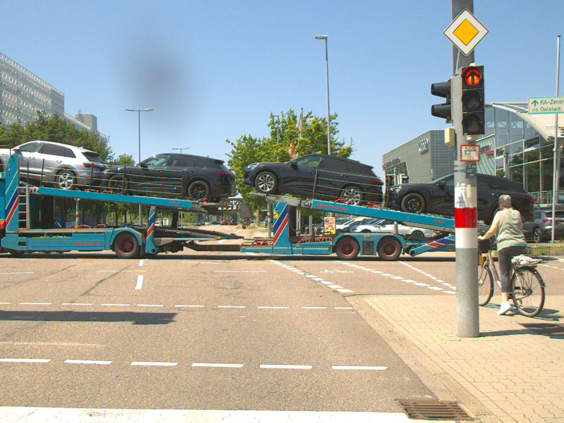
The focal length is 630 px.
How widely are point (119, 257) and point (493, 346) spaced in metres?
17.0

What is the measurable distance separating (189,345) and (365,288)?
611cm

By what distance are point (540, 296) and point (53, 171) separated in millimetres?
20709

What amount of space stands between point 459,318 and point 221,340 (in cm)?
359

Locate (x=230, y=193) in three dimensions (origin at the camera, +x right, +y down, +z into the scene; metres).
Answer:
(-1.74, -0.58, 21.29)

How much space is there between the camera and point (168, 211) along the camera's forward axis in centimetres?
2139

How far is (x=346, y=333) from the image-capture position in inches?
321

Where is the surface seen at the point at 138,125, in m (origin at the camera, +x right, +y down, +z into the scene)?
(-12.03, -6.88, 52.67)

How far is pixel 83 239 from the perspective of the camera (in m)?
21.8

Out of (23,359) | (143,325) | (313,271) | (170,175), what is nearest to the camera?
(23,359)

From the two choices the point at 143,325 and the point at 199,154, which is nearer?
the point at 143,325

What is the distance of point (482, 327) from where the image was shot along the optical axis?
7.91 metres

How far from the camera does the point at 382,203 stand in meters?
20.6

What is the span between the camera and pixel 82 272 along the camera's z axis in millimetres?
16108

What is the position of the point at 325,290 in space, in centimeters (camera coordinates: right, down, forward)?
(87, 149, 1252)

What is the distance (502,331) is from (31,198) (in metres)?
18.3

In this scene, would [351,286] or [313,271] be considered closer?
[351,286]

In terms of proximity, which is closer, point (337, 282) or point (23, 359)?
point (23, 359)

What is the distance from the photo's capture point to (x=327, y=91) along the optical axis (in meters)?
32.3

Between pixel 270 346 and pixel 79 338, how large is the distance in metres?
2.31

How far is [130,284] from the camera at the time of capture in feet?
44.3

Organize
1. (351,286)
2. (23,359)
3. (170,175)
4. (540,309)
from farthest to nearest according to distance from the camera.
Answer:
1. (170,175)
2. (351,286)
3. (23,359)
4. (540,309)

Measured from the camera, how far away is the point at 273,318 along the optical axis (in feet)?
30.0
